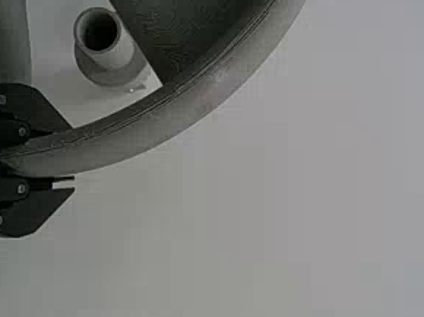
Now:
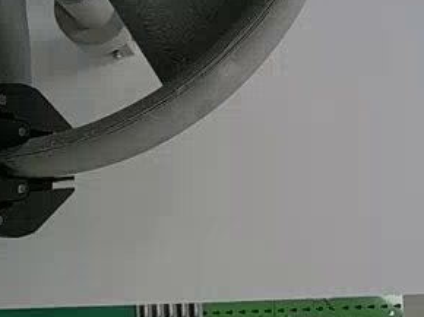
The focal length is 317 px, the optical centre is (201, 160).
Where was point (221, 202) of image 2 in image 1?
[221, 237]
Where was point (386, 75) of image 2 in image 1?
[385, 126]
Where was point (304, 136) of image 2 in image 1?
[305, 179]
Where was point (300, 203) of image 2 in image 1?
[296, 243]
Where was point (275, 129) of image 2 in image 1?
[277, 170]
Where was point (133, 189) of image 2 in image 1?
[137, 219]
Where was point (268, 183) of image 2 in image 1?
[267, 221]
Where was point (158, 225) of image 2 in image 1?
[159, 255]
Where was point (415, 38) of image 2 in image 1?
[415, 93]
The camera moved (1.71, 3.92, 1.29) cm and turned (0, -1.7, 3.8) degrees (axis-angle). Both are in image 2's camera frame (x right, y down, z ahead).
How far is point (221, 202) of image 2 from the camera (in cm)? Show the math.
Same point in image 1: (221, 237)
Lens distortion: small
With the camera's turn undone = (221, 237) rotated by (0, 1.7, -3.8) degrees = (236, 235)
Disparity in y = 235 − 202 = 33 px
Pixels from centre = 235 − 160 = 75 px
Depth = (focal length × move down − pixels from centre × move ahead) ÷ disparity = (317 × 3.92 − 75 × 1.29) ÷ 33 = (1242.64 − 96.75) ÷ 33 = 1145.89 ÷ 33 = 34.7 cm
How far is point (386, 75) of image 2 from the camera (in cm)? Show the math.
Same point in image 1: (385, 126)
Lens distortion: small
With the camera's turn undone = (385, 126) rotated by (0, 1.7, -3.8) degrees = (395, 113)
Disparity in y = 113 − 75 = 38 px
Pixels from centre = 113 − 160 = -47 px
Depth = (focal length × move down − pixels from centre × move ahead) ÷ disparity = (317 × 3.92 − (-47) × 1.29) ÷ 38 = (1242.64 − (-60.63)) ÷ 38 = 1303.27 ÷ 38 = 34.3 cm
